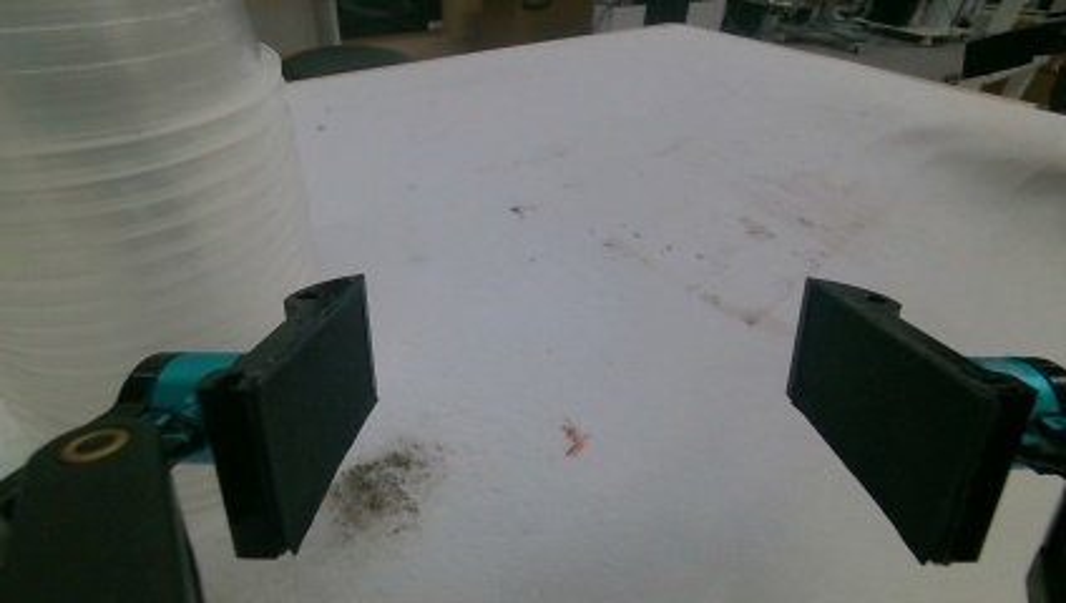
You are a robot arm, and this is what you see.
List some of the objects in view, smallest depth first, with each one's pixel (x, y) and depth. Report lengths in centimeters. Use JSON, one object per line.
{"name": "translucent plastic container stack", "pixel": [152, 192], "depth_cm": 9.2}
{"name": "black chair", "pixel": [323, 61], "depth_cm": 120.0}

